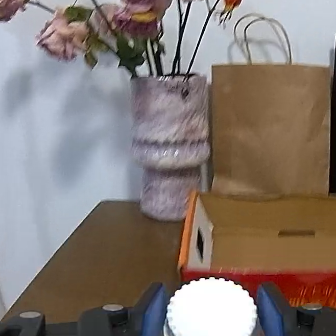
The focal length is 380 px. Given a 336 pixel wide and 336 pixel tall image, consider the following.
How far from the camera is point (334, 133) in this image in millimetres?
594

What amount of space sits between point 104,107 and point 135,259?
329 mm

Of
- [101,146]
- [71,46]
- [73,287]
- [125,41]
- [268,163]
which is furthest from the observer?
[101,146]

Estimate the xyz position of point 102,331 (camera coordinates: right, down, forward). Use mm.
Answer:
(-17, 40, 87)

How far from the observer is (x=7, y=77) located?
2.444 ft

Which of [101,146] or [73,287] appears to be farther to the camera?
[101,146]

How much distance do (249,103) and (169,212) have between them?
0.225 meters

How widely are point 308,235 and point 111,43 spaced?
43.1 centimetres

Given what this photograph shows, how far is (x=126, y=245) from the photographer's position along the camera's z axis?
1.815 feet

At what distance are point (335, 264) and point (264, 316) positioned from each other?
1.344ft

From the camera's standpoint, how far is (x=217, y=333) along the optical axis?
121 mm

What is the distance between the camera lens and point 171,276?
46.8 cm

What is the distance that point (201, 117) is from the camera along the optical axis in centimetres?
60.2

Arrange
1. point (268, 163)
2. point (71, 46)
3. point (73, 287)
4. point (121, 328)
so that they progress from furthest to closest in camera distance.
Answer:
point (268, 163) > point (71, 46) > point (73, 287) > point (121, 328)

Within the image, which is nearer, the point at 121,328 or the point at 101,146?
the point at 121,328

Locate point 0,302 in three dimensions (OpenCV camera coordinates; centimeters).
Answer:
(-46.1, 34.9, 91.3)

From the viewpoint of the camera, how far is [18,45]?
722mm

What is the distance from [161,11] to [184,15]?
4.1 cm

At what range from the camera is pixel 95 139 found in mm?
746

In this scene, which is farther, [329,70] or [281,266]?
[329,70]

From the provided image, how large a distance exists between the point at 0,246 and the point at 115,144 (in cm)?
41.3

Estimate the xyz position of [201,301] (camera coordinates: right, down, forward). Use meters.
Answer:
(0.011, 0.048, 0.131)

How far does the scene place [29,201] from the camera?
81.6 centimetres
